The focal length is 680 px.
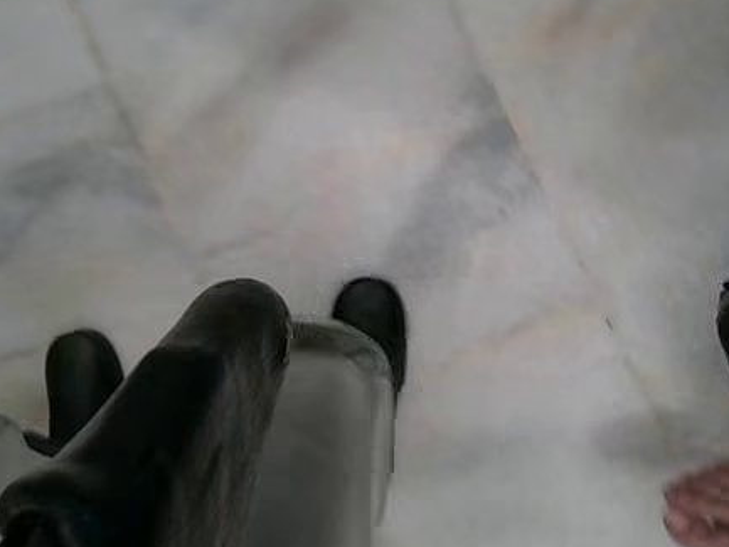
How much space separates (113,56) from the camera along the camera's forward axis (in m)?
0.627

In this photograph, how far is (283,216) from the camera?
0.618m

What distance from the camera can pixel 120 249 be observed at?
0.631 m

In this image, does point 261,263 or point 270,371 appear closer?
point 270,371

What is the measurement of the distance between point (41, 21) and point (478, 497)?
0.594m

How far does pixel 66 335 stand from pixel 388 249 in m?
0.306

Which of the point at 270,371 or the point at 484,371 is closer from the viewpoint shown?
the point at 270,371

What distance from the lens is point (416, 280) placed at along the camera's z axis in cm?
61.4

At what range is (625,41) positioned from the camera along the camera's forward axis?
0.592 meters

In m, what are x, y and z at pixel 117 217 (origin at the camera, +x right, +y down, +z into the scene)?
(-0.225, -0.051, 0.629)

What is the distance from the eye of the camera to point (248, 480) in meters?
0.093

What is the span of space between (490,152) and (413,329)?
0.572ft

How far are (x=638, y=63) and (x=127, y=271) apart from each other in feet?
1.647

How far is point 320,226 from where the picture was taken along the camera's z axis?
616 millimetres

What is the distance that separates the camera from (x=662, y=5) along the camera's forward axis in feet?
1.932

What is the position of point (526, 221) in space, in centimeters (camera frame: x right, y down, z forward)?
(14.7, -4.8, 60.4)

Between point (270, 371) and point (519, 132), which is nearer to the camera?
point (270, 371)

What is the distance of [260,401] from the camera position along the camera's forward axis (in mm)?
93

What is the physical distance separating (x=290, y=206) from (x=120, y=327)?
193 millimetres

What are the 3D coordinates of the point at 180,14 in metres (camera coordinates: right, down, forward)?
(-0.166, -0.236, 0.616)

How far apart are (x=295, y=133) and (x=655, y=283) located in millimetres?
351
